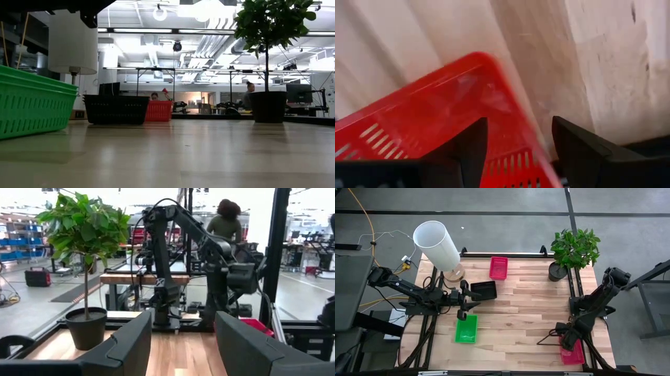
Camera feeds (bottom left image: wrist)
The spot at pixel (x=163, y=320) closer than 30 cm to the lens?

no

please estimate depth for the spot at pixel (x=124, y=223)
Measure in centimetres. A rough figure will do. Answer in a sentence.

Measured from the camera, the spot at pixel (x=124, y=223) is 55 cm away.

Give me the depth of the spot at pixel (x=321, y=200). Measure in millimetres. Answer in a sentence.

From the viewpoint of this photo, the spot at pixel (x=321, y=200) is 4663 mm away.

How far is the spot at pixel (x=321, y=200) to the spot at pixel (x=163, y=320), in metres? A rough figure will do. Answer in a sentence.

The distance separating the spot at pixel (x=321, y=200) and the spot at pixel (x=163, y=320) is roughly 5.74 m.

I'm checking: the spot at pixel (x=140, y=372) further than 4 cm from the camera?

yes

